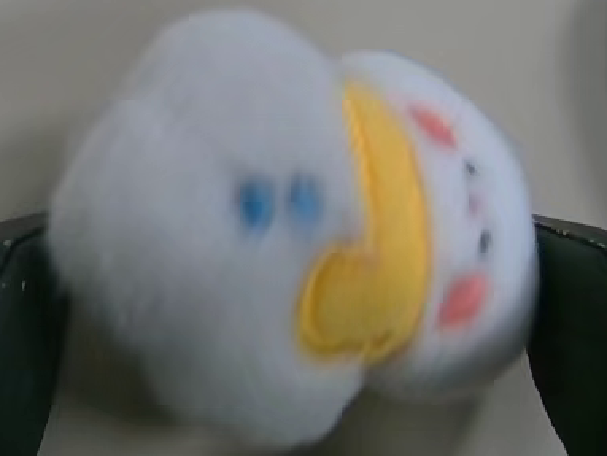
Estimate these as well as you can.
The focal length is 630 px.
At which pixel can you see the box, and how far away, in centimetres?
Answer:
I don't see any box in this image.
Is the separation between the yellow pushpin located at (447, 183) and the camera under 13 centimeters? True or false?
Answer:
I don't see a yellow pushpin.
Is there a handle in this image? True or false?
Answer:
False
Distance between the white plush charm located at (256, 208) and the spot at pixel (399, 61) please
Answer in centimetres. Round it. Reply in plain English.
Answer:
~4 centimeters
